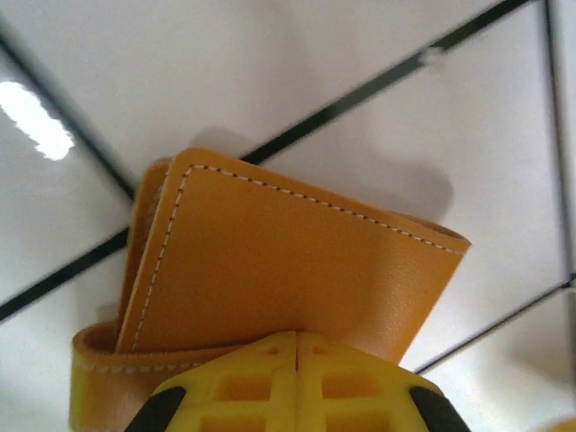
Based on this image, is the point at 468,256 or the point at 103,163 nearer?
the point at 103,163

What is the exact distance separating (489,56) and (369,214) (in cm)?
4.4

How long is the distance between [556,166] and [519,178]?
0.01m

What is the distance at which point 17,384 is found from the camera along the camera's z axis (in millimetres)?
85

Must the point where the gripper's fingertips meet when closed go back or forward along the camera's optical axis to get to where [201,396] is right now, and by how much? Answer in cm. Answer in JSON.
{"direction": "back", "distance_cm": 3.3}

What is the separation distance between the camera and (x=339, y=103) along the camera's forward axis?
74 mm

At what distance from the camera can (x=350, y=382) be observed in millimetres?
71

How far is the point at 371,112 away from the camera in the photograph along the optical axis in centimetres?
7.7

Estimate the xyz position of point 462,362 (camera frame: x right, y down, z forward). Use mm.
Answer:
(62, 51, 125)

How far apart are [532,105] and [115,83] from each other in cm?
9.3

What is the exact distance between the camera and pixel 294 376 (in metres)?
0.07

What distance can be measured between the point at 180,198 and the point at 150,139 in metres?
0.01

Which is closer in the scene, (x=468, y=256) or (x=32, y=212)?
(x=32, y=212)

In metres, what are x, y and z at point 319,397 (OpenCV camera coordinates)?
(0.006, 0.031, 0.061)

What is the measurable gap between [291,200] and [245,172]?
0.01 metres

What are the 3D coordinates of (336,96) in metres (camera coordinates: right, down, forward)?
(0.010, -0.025, 0.073)

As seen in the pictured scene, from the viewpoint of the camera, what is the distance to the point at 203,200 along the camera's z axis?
0.07m

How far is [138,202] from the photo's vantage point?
0.228 ft

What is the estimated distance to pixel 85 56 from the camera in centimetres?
6.0

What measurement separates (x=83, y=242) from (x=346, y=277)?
0.189 feet

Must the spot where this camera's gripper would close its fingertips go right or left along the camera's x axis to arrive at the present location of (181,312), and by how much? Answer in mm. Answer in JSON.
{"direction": "left", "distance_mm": 24}

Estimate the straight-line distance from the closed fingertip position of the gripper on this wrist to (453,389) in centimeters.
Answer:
7.7

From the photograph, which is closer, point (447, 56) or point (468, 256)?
point (447, 56)

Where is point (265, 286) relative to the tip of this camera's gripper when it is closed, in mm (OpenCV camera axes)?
(-6, -19, -16)

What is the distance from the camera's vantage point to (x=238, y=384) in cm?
6.9
